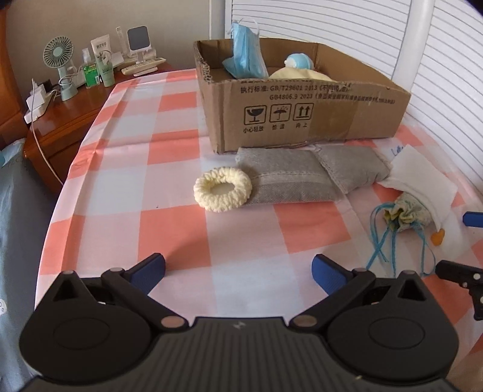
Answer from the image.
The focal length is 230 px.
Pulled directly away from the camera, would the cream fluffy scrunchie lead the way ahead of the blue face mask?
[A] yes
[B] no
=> B
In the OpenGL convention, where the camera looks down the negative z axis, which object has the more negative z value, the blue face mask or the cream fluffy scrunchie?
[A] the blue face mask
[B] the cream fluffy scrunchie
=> A
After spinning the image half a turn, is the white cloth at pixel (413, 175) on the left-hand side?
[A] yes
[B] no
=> A
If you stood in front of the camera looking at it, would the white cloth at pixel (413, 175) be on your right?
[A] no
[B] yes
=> A
